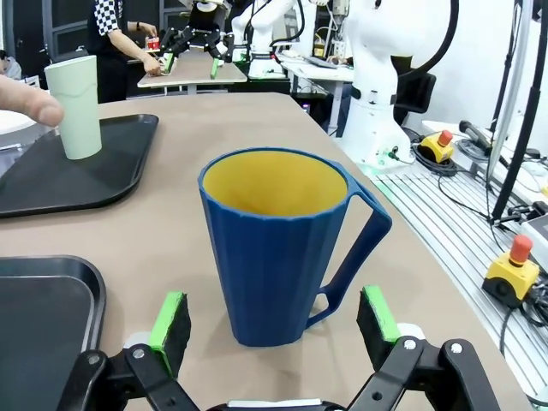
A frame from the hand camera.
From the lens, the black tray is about 0.376 m away.
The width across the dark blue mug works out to 0.098 m.
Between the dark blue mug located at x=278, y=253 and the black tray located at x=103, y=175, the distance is 0.341 m.
